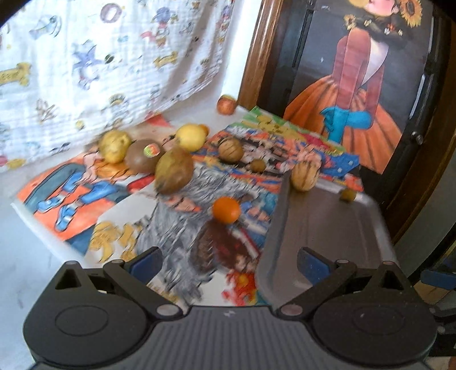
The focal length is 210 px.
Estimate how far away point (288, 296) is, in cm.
18.5
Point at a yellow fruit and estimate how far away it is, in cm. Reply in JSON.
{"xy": [190, 136], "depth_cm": 35.3}
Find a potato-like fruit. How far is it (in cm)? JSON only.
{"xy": [114, 143], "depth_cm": 26.7}
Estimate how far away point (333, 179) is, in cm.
43.1
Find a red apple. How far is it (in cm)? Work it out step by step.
Location: (227, 104)
Endpoints: (217, 101), (235, 108)
Size in the image = √((235 - 217)² + (108 - 101)²) = 19 px
Physical size ≈ 6.1 cm
Depth = focal length × physical size / size in the image = 210 × 6.1 / 19 = 67.4 cm
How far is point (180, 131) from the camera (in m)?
0.352
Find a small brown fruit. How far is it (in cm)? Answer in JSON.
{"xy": [306, 172], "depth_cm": 33.2}
